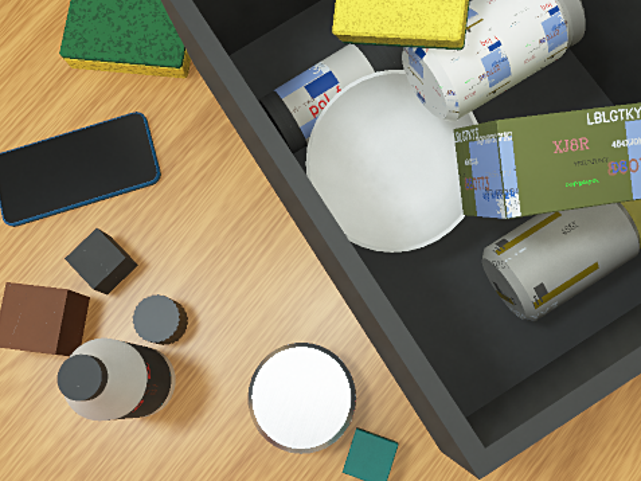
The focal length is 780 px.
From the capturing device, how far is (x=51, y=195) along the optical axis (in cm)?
68.5

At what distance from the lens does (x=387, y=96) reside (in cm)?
64.1

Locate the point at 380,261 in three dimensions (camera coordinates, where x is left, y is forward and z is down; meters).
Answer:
(-0.051, 0.662, 0.018)

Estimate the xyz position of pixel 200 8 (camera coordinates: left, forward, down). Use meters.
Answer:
(0.095, 0.612, -0.184)

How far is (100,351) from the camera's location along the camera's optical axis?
54.2 centimetres

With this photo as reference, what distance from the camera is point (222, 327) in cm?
66.2

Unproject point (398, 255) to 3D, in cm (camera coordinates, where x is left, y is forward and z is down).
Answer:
(-6.6, 66.2, 1.3)

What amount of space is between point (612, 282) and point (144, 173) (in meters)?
0.408

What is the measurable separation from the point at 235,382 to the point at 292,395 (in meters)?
0.062

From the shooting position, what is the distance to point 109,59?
68.5cm

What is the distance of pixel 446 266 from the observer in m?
0.658

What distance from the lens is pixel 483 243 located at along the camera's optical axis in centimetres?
66.0

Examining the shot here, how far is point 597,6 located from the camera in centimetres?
61.0

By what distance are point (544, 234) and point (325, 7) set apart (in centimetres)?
29.1

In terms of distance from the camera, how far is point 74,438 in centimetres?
65.1
